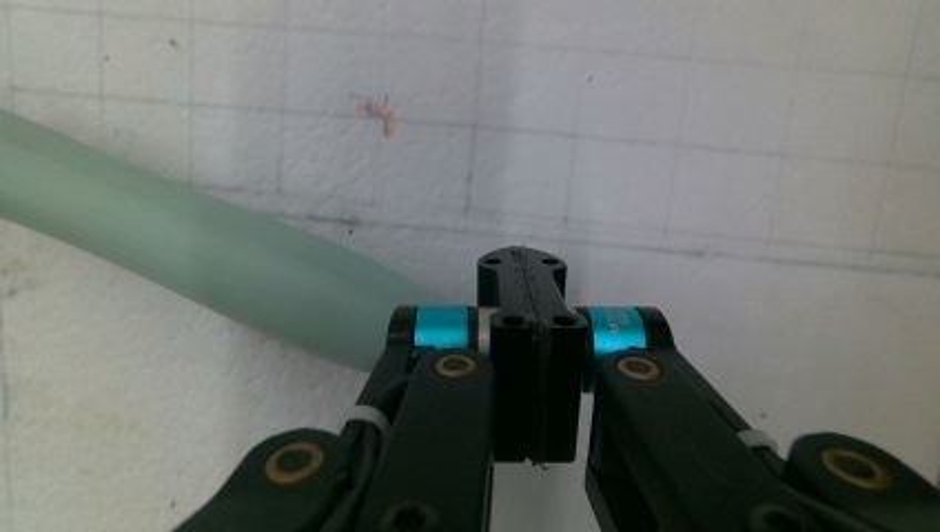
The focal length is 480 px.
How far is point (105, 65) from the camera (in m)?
0.119
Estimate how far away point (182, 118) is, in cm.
12.0
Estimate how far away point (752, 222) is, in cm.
11.4
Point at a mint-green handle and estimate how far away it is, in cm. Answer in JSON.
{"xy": [304, 291], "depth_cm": 10.4}
